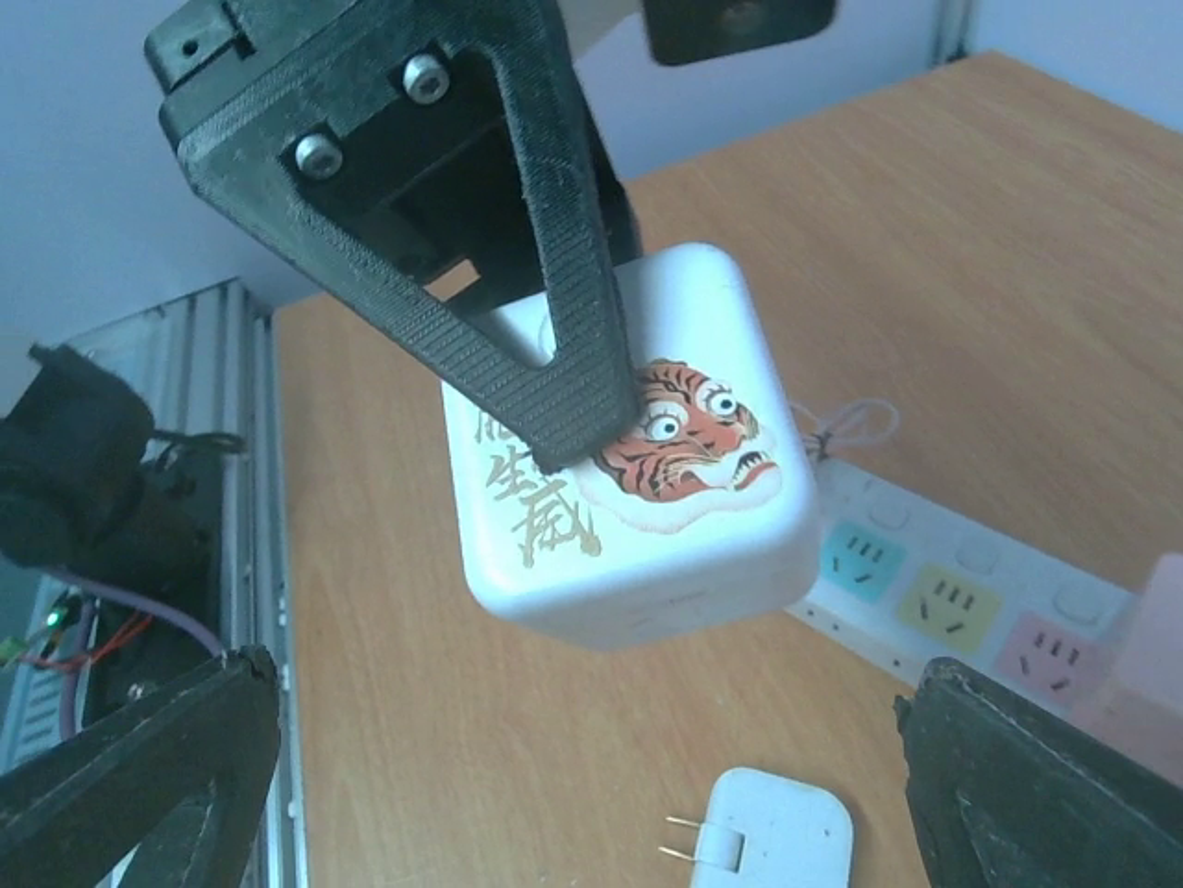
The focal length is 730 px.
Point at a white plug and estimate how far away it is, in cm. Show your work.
Pixel: (768, 842)
Opposite edges: (692, 827), (853, 827)
Apparent size = 853 - 692 = 161 px
Actual size: about 6.2 cm
Distance from the camera = focal length * actual size / apparent size = 730 * 6.2 / 161 = 28.1 cm
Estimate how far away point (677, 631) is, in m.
0.136
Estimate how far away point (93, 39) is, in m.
0.504
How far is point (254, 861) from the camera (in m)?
0.330
